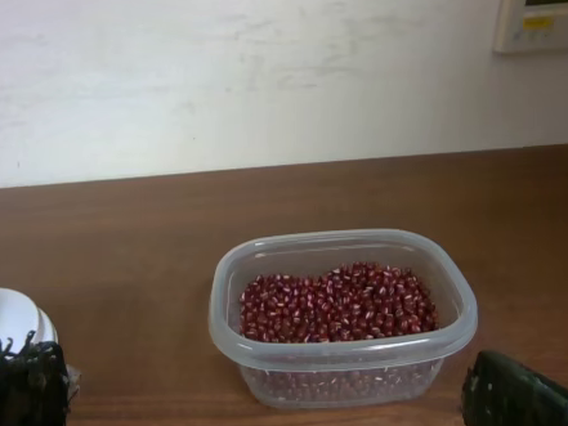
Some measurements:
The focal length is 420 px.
How far is the spot at pixel column 303, row 425 from where the picture was taken (centimeters)?
26.4 cm
If I'm looking through this camera, how far away is the spot at pixel column 439, row 337 (centimeters)?
22.8 cm
Looking at this photo, is the spot at pixel column 103, row 349 or the spot at pixel column 220, row 50 farther from where the picture was taken?
the spot at pixel column 220, row 50
What's the depth to the spot at pixel column 247, row 175 (centimeters)?
60.4 cm
How far is the spot at pixel column 220, row 50 to the spot at pixel column 103, row 349 (centimeters)?
39.4 cm
Relative to the camera, is the spot at pixel column 132, row 322 nearer than the spot at pixel column 450, row 53?
yes
